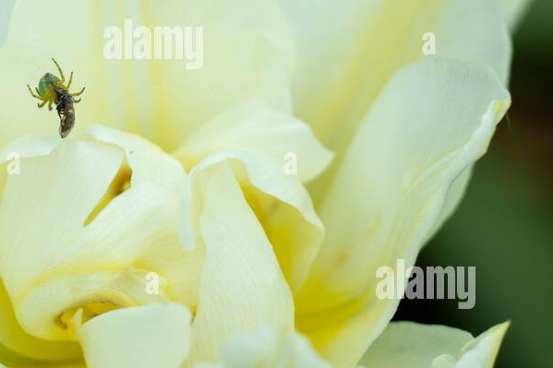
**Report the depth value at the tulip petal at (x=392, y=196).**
28 cm.

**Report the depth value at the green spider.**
28 cm.

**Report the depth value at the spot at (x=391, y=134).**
28 cm.

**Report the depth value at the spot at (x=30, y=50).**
28 cm.

